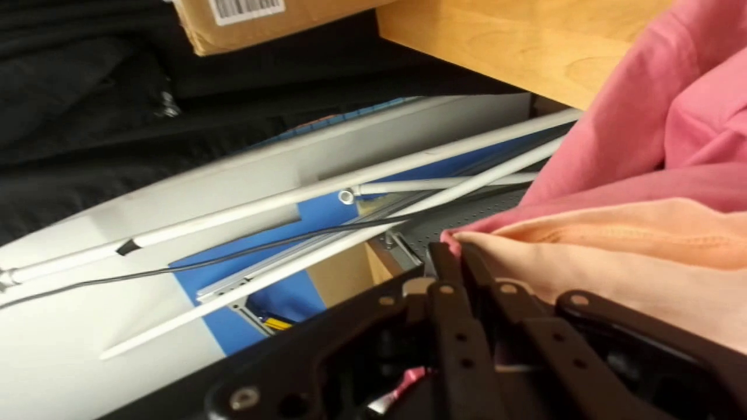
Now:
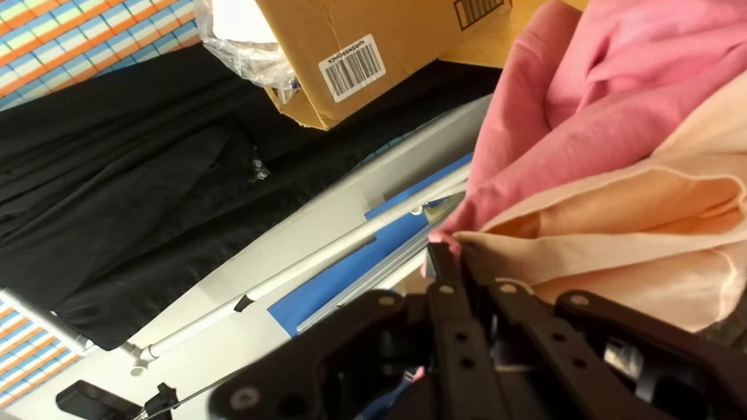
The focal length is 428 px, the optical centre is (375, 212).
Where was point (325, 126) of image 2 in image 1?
[202, 49]
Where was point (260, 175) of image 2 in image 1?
[169, 111]
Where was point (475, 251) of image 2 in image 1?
on the gripper
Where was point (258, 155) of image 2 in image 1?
[169, 88]
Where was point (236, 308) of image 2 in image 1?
[118, 250]
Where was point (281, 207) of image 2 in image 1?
[191, 154]
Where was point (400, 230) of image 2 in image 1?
[328, 216]
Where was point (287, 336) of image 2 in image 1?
[186, 298]
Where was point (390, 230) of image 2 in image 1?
[318, 214]
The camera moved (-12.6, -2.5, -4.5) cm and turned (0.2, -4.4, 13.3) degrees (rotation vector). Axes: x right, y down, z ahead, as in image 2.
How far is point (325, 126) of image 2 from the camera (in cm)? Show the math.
Same point in image 1: (202, 49)
Lens distortion: small
With the camera's turn undone = (202, 49) rotated by (-0.2, 4.4, -13.3) degrees = (208, 95)
Disparity in x = 208 − 325 = -117 px
Pixels from centre = 208 − 375 = -167 px
Depth = (focal length × move right − pixels from centre × move ahead) ÷ disparity = (428 × (-12.6) − (-167) × (-4.5)) ÷ (-117) = (-5392.8 − 751.5) ÷ (-117) = -6144.3 ÷ (-117) = 52.5 cm
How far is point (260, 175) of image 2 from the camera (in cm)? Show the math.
Same point in image 1: (169, 111)
Lens distortion: small
With the camera's turn undone = (169, 111) rotated by (-0.2, 4.4, -13.3) degrees = (191, 161)
Disparity in x = 191 − 260 = -69 px
Pixels from centre = 191 − 375 = -184 px
Depth = (focal length × move right − pixels from centre × move ahead) ÷ disparity = (428 × (-12.6) − (-184) × (-4.5)) ÷ (-69) = (-5392.8 − 828) ÷ (-69) = -6220.8 ÷ (-69) = 90.2 cm
